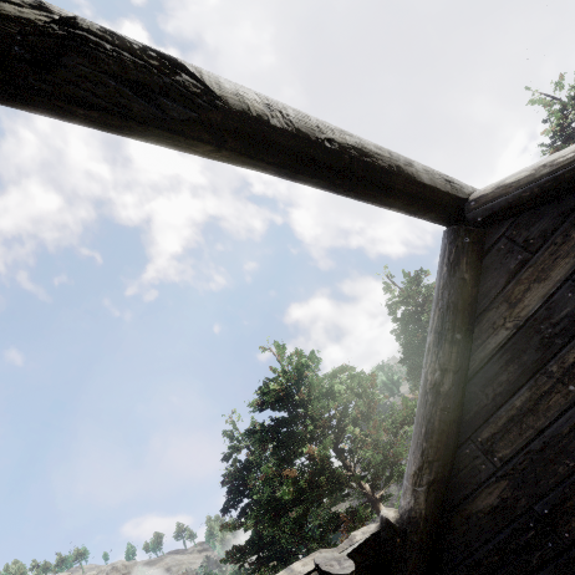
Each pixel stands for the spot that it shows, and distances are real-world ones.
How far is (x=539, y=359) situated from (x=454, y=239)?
1159 millimetres

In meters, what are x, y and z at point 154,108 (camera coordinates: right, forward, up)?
(-0.62, 1.80, 0.83)

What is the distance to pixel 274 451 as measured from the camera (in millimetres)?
10706

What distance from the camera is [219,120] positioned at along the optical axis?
6.47ft

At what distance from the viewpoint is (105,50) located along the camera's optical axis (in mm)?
1652

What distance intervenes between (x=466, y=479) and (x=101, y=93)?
381 cm

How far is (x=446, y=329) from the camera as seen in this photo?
11.6 ft

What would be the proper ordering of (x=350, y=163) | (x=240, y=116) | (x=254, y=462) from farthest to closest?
(x=254, y=462), (x=350, y=163), (x=240, y=116)

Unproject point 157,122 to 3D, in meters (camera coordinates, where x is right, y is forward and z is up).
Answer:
(-0.62, 1.83, 0.78)

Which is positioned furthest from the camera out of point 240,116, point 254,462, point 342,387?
point 254,462

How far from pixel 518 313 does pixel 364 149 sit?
6.13 feet

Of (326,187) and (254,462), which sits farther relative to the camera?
(254,462)

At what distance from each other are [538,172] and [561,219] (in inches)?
16.2

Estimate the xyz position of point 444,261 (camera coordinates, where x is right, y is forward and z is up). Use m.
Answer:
(1.42, 3.63, 0.24)

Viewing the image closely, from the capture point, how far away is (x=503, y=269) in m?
3.41

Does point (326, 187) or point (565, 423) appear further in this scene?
point (565, 423)

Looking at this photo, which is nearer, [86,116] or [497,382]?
[86,116]

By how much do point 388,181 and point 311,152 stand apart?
2.56 feet

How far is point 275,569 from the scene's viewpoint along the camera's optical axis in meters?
17.1

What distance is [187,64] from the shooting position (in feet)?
6.08

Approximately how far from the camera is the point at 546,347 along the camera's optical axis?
123 inches

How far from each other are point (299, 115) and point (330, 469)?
948 cm

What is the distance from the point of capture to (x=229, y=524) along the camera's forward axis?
702 inches
